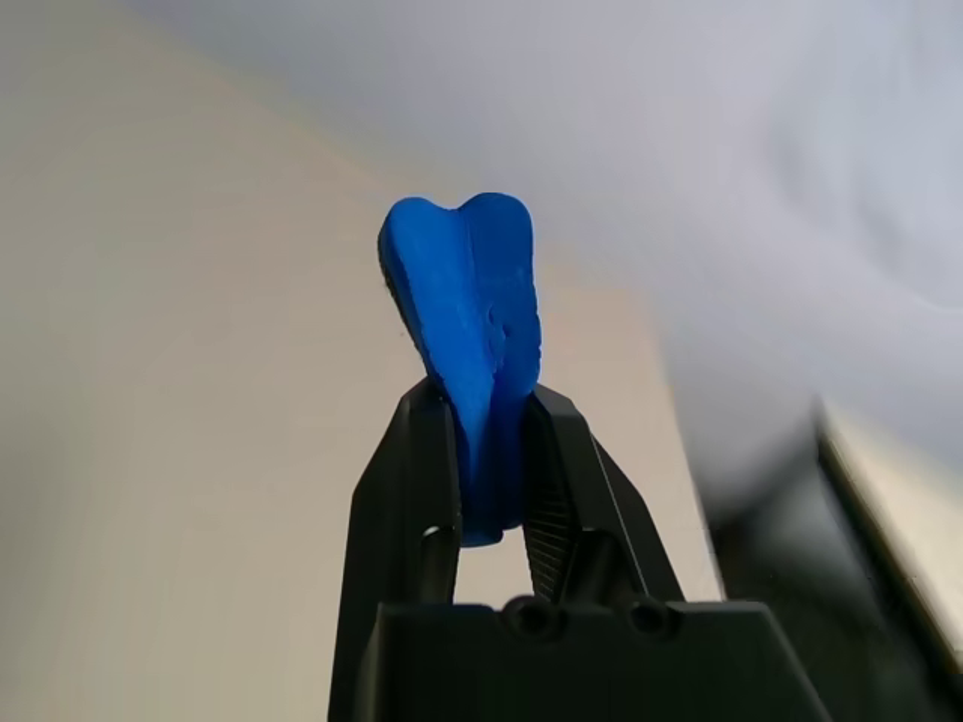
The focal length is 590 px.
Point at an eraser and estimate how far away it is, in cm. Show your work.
Location: (470, 322)
Edge pixels: (453, 209), (477, 545)
Apparent size = √((477 − 453)² + (545 − 209)²) = 337 px
True size ≈ 7.0 cm
Distance = focal length × true size / apparent size = 590 × 7.0 / 337 = 12.3 cm
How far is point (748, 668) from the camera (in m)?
0.061
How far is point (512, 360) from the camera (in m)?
0.124
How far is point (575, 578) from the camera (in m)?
0.090
